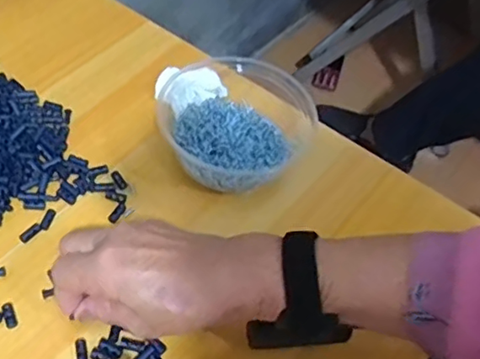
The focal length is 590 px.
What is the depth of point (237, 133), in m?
0.52
